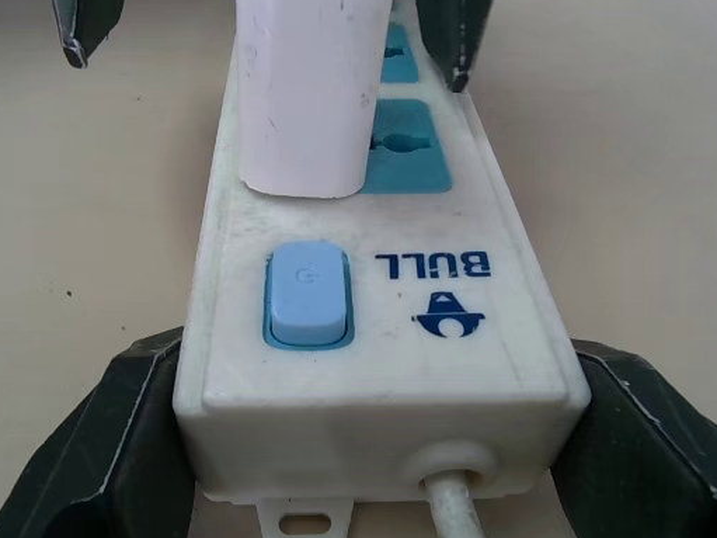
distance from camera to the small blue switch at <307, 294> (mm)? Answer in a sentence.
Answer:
The depth is 77 mm.
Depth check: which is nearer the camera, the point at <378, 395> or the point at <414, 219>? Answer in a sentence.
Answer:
The point at <378, 395> is closest.
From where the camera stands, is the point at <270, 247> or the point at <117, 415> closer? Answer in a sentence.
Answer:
The point at <117, 415> sits closer.
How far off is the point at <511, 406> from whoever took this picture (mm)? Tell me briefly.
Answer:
Close to 72 mm.
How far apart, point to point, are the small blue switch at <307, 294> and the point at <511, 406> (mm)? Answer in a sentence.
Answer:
They're about 31 mm apart.
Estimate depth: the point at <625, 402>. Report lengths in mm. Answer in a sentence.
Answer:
The depth is 70 mm.
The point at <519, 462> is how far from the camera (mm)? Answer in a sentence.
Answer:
It's 78 mm away.
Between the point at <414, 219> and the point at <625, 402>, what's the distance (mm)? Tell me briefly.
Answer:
About 41 mm, straight-line.
